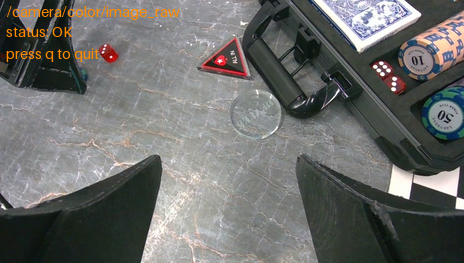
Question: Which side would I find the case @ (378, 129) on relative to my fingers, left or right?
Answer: Right.

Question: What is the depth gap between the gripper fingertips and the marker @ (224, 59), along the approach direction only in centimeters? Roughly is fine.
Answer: ~17 centimetres.

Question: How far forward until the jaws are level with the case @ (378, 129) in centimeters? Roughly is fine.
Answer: ~6 centimetres.

